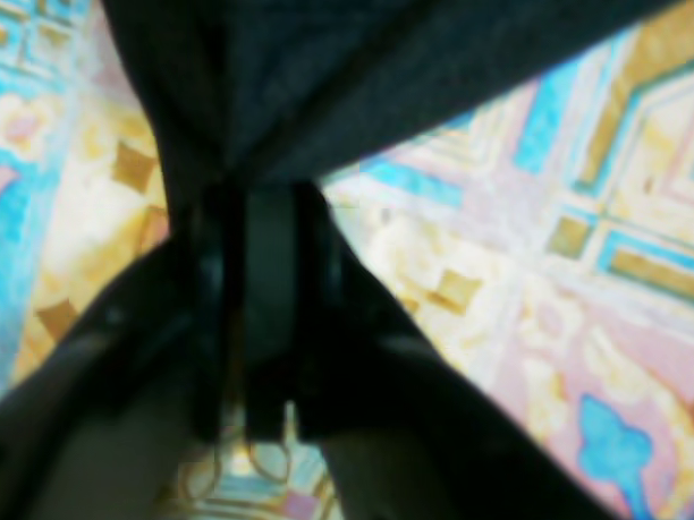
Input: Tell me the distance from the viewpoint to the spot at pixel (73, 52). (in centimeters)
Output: 11.2 centimeters.
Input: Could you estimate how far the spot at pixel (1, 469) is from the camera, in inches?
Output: 2.2 inches, roughly.
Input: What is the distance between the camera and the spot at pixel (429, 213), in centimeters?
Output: The camera is 12.7 centimeters from the spot at pixel (429, 213).
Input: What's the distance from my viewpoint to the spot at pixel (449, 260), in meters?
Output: 0.129 meters, roughly.
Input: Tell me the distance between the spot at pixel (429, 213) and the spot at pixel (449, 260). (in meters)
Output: ~0.011 meters
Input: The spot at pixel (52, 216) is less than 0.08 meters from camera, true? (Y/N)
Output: N
